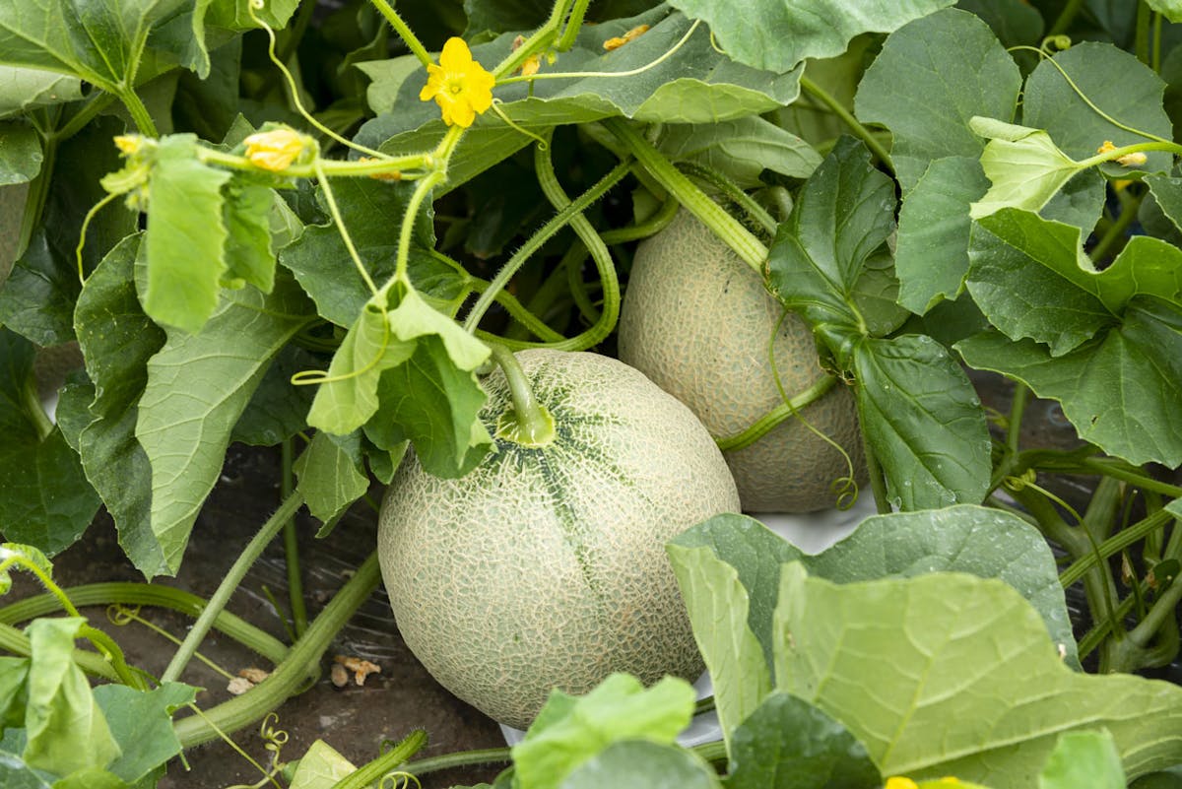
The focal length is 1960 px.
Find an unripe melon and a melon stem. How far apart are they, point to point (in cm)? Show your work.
Unripe melon: pixel (556, 541), depth ~ 74.0 cm
Melon stem: pixel (524, 405), depth ~ 75.8 cm
Offset in the image plane ~ 5.3 cm
Depth offset = 75.8 - 74.0 = 1.8 cm
Straight-line distance = sqrt(offset in the image plane**2 + depth offset**2) = sqrt(5.3**2 + 1.8**2) = 5.6 cm
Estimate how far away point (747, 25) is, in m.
0.717
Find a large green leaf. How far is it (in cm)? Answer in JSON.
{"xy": [581, 91], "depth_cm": 75.7}
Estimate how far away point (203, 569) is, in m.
0.910
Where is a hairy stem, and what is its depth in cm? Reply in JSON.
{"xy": [230, 585], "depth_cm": 79.8}
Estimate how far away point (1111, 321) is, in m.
0.750
